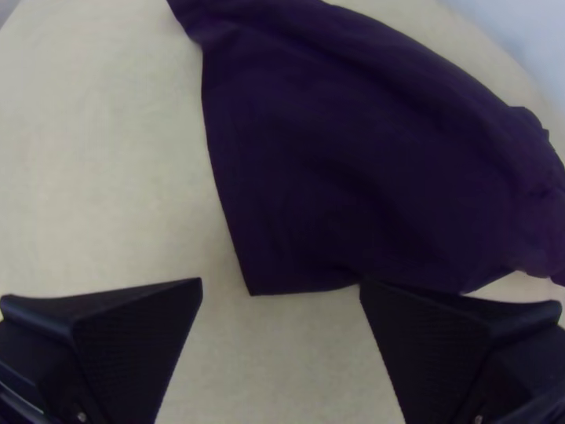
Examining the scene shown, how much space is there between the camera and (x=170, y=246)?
0.15 metres

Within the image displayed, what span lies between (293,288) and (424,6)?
1.276ft

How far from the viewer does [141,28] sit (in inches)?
6.50

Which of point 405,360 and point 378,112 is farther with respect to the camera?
point 378,112

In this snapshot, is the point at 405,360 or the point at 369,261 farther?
the point at 369,261

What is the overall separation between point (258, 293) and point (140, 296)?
104mm

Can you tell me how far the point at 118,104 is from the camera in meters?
0.16

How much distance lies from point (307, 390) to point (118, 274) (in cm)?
14.9

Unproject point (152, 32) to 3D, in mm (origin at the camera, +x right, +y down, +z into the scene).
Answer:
(-105, -147, 167)

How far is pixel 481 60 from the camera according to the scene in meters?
0.27

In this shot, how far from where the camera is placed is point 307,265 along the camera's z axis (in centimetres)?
16.6

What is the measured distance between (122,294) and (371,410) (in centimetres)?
20.8

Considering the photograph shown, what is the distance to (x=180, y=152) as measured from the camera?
0.532ft

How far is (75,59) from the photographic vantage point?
14.9 centimetres

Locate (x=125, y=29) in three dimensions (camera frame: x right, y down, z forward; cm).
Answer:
(-13.2, -15.6, 16.2)

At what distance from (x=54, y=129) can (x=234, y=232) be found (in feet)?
0.53

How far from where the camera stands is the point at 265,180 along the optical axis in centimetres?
16.7

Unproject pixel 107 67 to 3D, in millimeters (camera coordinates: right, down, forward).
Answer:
(-136, -114, 156)

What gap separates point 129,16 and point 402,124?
0.802 ft

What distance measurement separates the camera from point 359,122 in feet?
0.56
